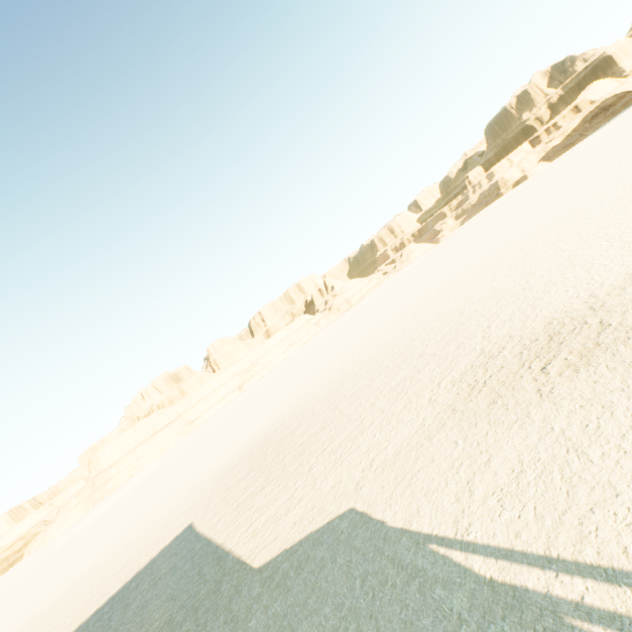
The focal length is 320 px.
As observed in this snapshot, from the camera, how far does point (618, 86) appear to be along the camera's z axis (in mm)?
75795

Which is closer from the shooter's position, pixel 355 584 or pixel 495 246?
pixel 355 584

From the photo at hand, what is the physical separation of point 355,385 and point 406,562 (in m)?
12.8

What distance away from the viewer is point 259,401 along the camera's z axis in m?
43.4

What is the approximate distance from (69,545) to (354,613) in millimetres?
55038

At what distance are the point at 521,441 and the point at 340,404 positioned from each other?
1123 centimetres

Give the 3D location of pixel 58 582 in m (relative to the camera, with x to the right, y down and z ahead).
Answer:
(-20.02, 20.76, 24.97)

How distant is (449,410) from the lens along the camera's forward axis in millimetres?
9324

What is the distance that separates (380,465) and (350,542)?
7.93 feet

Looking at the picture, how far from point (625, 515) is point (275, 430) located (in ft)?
63.8

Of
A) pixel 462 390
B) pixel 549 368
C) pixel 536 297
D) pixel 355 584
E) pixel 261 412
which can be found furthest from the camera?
pixel 261 412

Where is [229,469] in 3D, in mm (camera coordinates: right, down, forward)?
(-5595, 9909, 20759)

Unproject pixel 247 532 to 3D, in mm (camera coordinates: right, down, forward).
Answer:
(-2333, 7387, 10946)

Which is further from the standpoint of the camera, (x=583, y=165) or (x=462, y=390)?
(x=583, y=165)

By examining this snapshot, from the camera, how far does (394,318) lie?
30.5 metres

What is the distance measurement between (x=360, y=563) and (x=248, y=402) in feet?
160

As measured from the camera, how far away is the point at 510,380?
8.62 m

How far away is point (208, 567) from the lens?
10.6 meters

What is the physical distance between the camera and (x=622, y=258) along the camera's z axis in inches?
417

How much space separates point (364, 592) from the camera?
227 inches

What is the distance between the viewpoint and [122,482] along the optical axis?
6454 cm

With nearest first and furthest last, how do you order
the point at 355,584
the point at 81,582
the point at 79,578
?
the point at 355,584
the point at 81,582
the point at 79,578
